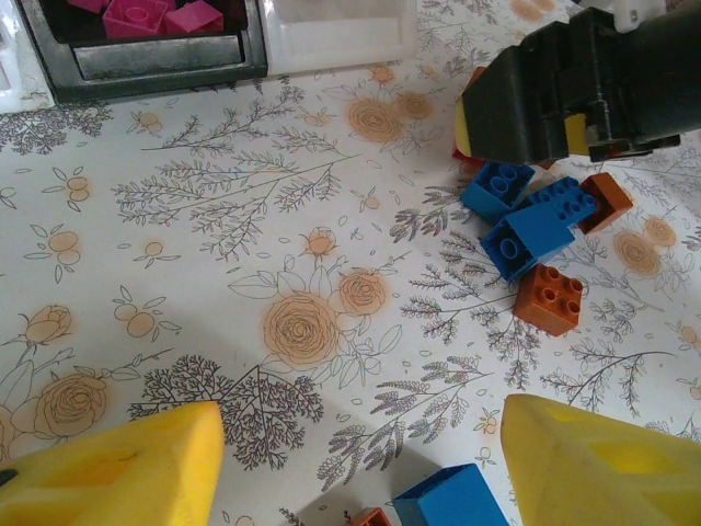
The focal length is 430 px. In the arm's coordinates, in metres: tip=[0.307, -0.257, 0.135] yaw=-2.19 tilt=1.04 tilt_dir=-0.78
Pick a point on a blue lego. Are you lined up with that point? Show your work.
Blue lego: at (495, 192)
Where the gripper would land if lowered straight down: (294, 478)
Gap right in the image: about 0.118 m
Gap up in the image: about 0.169 m
Image right, in the arm's axes = (cos(yaw), sin(yaw)) = (cos(-2.19), sin(-2.19)) = (-0.580, -0.814)
Image up, in the arm's axes = (-sin(yaw), cos(yaw)) = (0.814, -0.580)
Move = gap right * image right + gap up * image up = 0.118 * (-0.580, -0.814) + 0.169 * (0.814, -0.580) = (0.069, -0.194) m
Goal = tip + move = (0.307, -0.257) + (0.069, -0.194) = (0.376, -0.451) m
Distance to move = sqrt(0.069^2 + (-0.194)^2) = 0.206 m
Lined up (within 0.02 m)? 0.206 >= 0.02, so no
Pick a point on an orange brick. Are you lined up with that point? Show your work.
Orange brick: at (549, 300)
Where the gripper would land if lowered straight down: (294, 478)
Gap right in the image: about 0.136 m
Gap up in the image: about 0.091 m
Image right, in the arm's axes = (cos(yaw), sin(yaw)) = (cos(-2.19), sin(-2.19)) = (-0.580, -0.814)
Image up, in the arm's axes = (-sin(yaw), cos(yaw)) = (0.814, -0.580)
Move = gap right * image right + gap up * image up = 0.136 * (-0.580, -0.814) + 0.091 * (0.814, -0.580) = (-0.005, -0.163) m
Goal = tip + move = (0.307, -0.257) + (-0.005, -0.163) = (0.302, -0.420) m
Distance to move = sqrt((-0.005)^2 + (-0.163)^2) = 0.163 m
Lined up (within 0.02 m)? 0.163 >= 0.02, so no
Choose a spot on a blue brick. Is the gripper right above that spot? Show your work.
Blue brick: at (531, 235)
Where the gripper would land if lowered straight down: (294, 478)
Gap right in the image: about 0.129 m
Gap up in the image: about 0.130 m
Image right, in the arm's axes = (cos(yaw), sin(yaw)) = (cos(-2.19), sin(-2.19)) = (-0.580, -0.814)
Image up, in the arm's axes = (-sin(yaw), cos(yaw)) = (0.814, -0.580)
Move = gap right * image right + gap up * image up = 0.129 * (-0.580, -0.814) + 0.130 * (0.814, -0.580) = (0.031, -0.180) m
Goal = tip + move = (0.307, -0.257) + (0.031, -0.180) = (0.338, -0.437) m
Distance to move = sqrt(0.031^2 + (-0.180)^2) = 0.183 m
Lined up (within 0.02 m)? 0.183 >= 0.02, so no
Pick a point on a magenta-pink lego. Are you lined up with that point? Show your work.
Magenta-pink lego: at (195, 16)
Where the gripper would land if lowered straight down: (294, 478)
Gap right in the image: about -0.087 m
Gap up in the image: about 0.258 m
Image right, in the arm's axes = (cos(yaw), sin(yaw)) = (cos(-2.19), sin(-2.19)) = (-0.580, -0.814)
Image up, in the arm's axes = (-sin(yaw), cos(yaw)) = (0.814, -0.580)
Move = gap right * image right + gap up * image up = -0.087 * (-0.580, -0.814) + 0.258 * (0.814, -0.580) = (0.260, -0.079) m
Goal = tip + move = (0.307, -0.257) + (0.260, -0.079) = (0.567, -0.336) m
Distance to move = sqrt(0.260^2 + (-0.079)^2) = 0.272 m
Lined up (within 0.02 m)? 0.272 >= 0.02, so no
